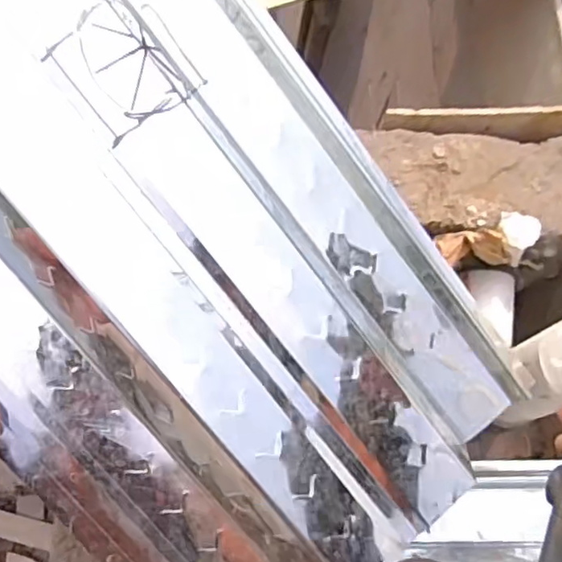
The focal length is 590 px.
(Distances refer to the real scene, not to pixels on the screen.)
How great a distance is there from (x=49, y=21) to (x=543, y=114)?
62.8 centimetres

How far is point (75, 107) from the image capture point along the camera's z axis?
1.332 ft

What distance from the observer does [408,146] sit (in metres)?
0.780

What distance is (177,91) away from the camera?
1.414 feet

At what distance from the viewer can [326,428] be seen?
0.451 meters

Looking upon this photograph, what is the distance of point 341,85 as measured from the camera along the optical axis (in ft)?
7.242

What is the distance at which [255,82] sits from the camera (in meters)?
0.492

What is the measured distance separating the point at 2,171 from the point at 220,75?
189 millimetres

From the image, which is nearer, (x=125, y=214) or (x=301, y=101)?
(x=125, y=214)

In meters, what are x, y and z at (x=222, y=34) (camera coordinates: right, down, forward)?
(-0.051, -0.186, 0.488)

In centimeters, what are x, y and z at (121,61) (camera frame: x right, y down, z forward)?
(-11.3, -14.7, 41.7)

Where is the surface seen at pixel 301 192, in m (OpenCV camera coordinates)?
(0.012, -0.069, 0.508)

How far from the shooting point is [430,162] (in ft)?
2.539

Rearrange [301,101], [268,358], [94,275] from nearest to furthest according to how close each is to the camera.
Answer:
[94,275] < [268,358] < [301,101]

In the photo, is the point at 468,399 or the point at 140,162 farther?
the point at 468,399

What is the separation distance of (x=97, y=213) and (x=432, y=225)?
0.453m

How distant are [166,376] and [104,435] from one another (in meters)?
0.079

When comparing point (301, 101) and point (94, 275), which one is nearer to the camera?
point (94, 275)

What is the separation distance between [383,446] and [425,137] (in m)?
0.448

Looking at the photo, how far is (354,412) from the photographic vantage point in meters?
0.458

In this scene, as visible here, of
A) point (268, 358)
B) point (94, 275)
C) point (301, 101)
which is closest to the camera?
point (94, 275)

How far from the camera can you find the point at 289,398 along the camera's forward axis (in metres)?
0.442
